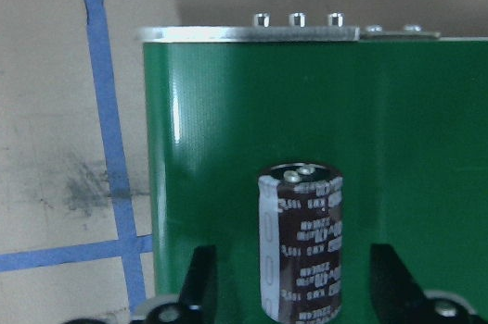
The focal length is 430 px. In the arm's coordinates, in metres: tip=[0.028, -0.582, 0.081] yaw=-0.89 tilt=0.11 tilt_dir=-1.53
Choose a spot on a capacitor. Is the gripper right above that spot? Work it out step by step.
Capacitor: pixel (300, 203)
Going straight down, the gripper lands at: (291, 268)
Error right in the picture ≈ -0.001 m
Error up in the picture ≈ 0.033 m
Picture right, in the arm's axes = (cos(yaw), sin(yaw)) = (cos(-0.89), sin(-0.89)) = (0.629, -0.777)
Picture up, in the arm's axes = (-sin(yaw), cos(yaw)) = (0.777, 0.629)
Move = error right · picture right + error up · picture up = -0.001 · (0.629, -0.777) + 0.033 · (0.777, 0.629) = (0.025, 0.022) m
New position = tip + move = (0.028, -0.582) + (0.025, 0.022) = (0.053, -0.560) m
Distance to move = √(0.025² + 0.022²) = 0.033 m
Lined up (within 0.02 m)? 0.033 ≥ 0.02, so no
